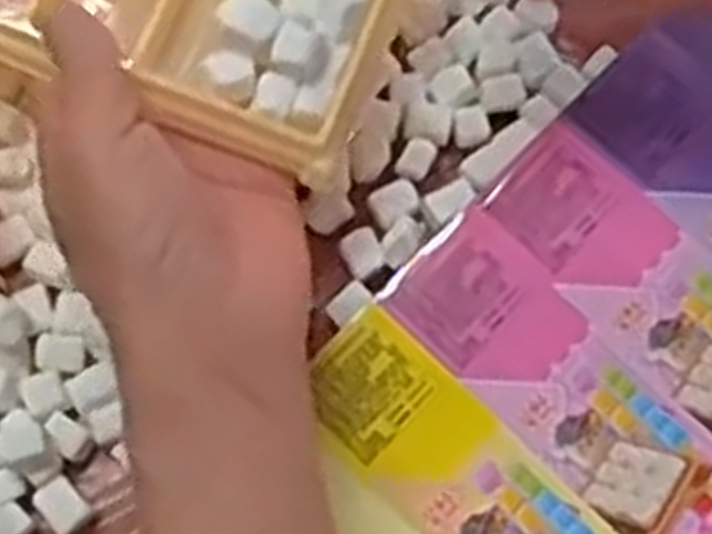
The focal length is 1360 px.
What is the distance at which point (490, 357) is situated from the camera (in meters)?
0.408

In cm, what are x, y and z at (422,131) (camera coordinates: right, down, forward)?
(2.0, -4.3, 42.8)

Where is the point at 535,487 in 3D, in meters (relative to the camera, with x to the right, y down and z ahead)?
(0.052, 0.064, 0.400)

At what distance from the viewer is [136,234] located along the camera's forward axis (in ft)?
1.089

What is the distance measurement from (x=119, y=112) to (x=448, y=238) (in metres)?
0.115

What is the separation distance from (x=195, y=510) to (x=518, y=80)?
7.21 inches

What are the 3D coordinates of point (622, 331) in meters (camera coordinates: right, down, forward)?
(0.078, 0.019, 0.410)

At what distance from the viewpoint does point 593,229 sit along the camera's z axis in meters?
0.417

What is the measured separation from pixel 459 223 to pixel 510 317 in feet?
0.106

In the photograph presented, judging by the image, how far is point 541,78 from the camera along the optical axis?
43.4 cm

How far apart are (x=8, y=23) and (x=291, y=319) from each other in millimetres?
124

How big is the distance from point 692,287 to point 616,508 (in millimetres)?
70

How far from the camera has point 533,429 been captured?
1.325 ft

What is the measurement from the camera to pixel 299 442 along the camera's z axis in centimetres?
34.6

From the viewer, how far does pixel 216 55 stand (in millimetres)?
379

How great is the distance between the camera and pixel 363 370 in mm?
407

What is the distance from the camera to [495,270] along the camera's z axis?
0.413 meters
